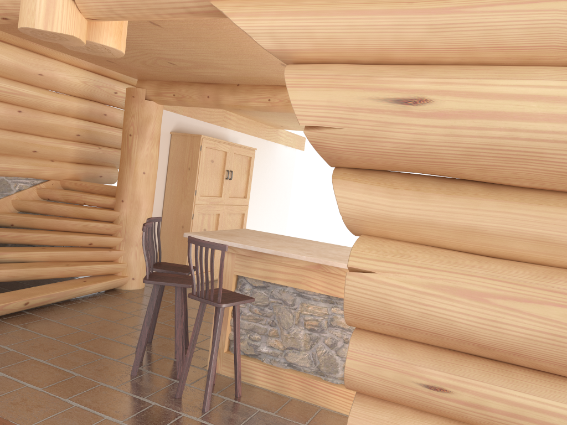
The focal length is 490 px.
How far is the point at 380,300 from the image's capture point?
2.22 metres

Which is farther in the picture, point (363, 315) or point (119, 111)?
point (119, 111)

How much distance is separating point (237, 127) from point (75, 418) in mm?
6972

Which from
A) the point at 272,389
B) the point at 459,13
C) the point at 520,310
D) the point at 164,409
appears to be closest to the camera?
the point at 520,310

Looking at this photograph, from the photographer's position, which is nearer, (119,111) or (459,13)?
(459,13)

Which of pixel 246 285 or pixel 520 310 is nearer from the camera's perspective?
pixel 520 310

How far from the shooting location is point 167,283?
4.23 metres

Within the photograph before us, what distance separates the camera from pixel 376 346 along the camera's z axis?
231 cm

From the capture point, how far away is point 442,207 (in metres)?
2.22

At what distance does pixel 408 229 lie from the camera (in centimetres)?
231

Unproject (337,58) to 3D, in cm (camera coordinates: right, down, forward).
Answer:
(27, -77, 247)

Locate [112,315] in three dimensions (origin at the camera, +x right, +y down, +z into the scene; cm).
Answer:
(-204, 123, 587)

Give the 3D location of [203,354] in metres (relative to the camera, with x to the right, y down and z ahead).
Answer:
(-0.81, 1.44, 4.99)

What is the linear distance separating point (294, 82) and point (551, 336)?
61.7 inches

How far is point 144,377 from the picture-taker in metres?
4.29

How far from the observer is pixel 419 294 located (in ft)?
7.05

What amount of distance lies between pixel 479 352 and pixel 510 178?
772 mm

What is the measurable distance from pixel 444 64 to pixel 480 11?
270 millimetres

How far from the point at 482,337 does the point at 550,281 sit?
357 mm

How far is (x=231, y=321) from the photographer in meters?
4.56

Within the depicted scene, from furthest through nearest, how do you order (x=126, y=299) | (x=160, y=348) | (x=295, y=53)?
(x=126, y=299) > (x=160, y=348) > (x=295, y=53)

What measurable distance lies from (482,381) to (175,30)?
12.0 ft

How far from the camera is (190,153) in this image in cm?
768
